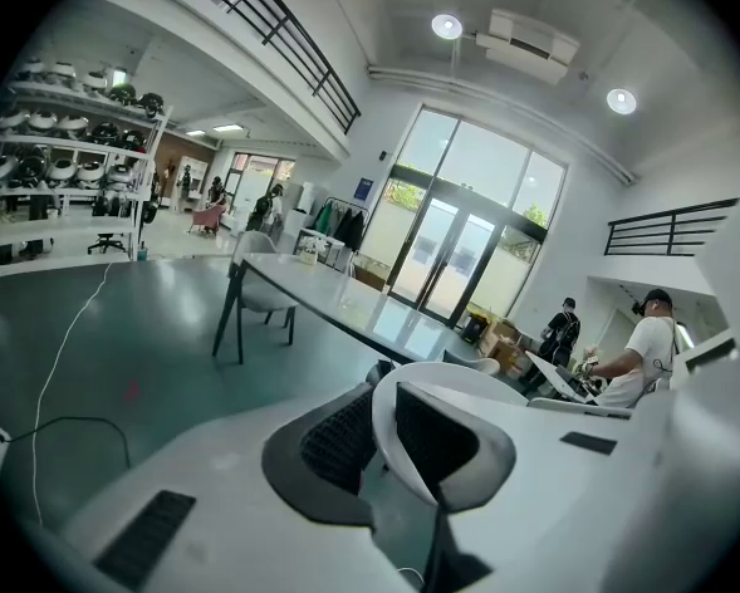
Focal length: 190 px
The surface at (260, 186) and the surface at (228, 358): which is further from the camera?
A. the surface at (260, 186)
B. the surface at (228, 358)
A

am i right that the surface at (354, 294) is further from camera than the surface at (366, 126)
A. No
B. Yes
A

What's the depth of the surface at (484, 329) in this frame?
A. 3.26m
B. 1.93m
A

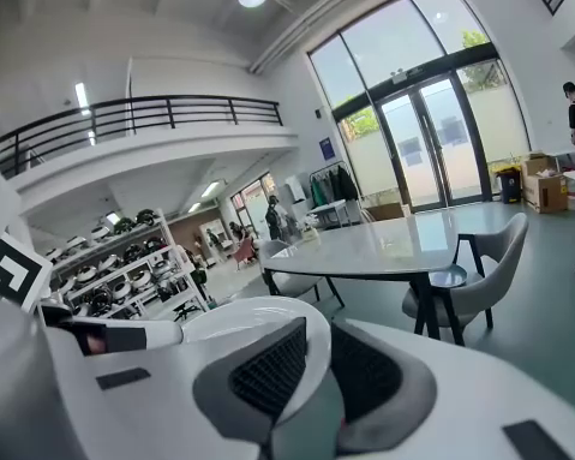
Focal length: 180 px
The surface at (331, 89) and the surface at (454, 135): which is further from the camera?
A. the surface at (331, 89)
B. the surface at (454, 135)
A

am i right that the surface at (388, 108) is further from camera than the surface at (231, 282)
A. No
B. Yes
A

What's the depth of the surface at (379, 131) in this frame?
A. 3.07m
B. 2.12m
A

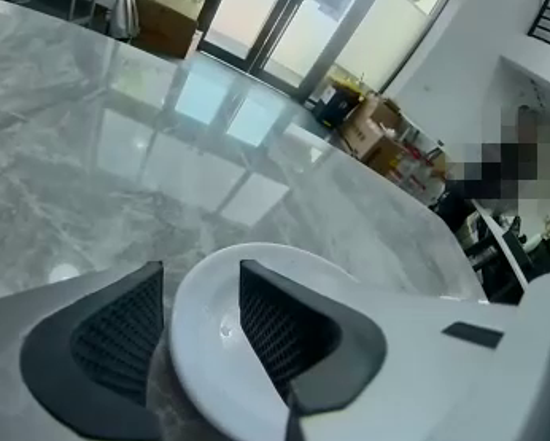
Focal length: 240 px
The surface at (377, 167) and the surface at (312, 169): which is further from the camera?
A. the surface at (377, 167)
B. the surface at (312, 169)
A

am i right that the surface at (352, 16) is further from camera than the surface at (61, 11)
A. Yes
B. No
A

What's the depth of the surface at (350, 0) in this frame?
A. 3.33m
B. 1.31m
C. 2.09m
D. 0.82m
C

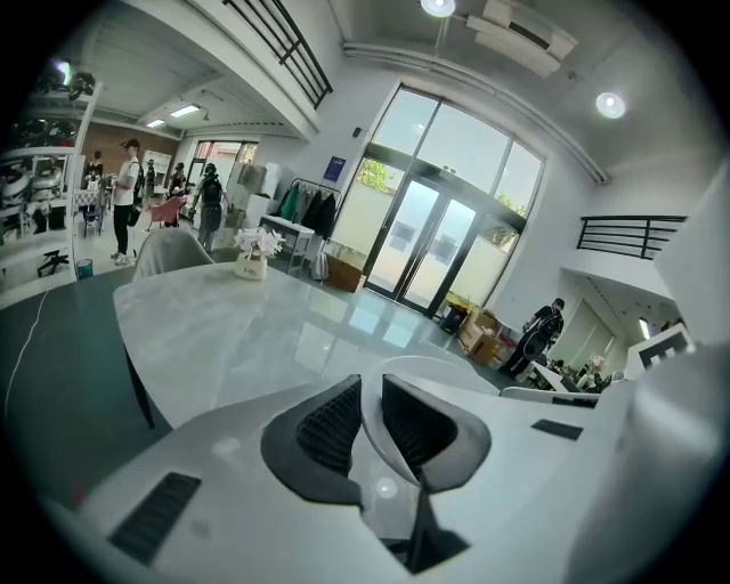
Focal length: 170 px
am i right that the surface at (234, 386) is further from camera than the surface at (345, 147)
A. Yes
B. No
B

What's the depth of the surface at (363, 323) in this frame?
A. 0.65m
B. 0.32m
A

